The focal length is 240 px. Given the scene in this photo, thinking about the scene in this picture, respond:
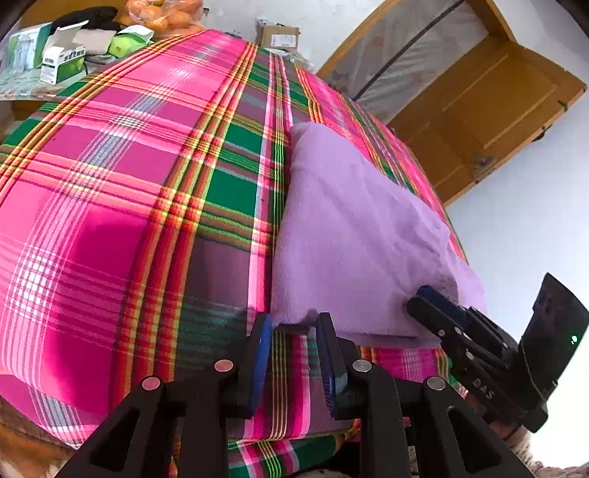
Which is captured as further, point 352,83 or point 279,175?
point 352,83

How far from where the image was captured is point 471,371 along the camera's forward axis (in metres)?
0.109

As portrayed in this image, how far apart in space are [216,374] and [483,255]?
1.521 metres

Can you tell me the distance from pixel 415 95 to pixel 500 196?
1.136 metres

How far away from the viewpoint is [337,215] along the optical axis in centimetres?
17.8

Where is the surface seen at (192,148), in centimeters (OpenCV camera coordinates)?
(-8.1, -7.4, 17.2)

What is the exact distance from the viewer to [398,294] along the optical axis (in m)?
0.187

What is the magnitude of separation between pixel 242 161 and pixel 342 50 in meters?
1.477

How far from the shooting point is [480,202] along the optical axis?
46.28 inches

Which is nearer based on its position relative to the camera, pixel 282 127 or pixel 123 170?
pixel 123 170

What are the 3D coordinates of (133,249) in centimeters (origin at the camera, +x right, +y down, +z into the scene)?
(-8.6, 0.4, 10.9)

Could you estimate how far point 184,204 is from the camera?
143mm

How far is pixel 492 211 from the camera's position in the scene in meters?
1.091

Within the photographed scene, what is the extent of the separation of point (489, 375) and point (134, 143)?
29.4cm

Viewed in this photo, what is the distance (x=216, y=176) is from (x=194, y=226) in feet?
0.164

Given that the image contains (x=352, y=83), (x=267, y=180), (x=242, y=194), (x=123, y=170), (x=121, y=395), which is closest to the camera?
(x=121, y=395)

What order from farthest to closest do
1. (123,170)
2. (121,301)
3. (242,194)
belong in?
(242,194), (123,170), (121,301)

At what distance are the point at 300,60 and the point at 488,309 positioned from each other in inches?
65.46

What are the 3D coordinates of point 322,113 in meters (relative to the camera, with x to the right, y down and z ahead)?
(0.047, -0.221, 0.383)

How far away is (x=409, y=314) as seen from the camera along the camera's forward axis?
0.178 m

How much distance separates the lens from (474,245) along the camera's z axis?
1165 mm

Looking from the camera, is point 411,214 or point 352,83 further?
point 352,83

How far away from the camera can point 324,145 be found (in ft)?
0.695
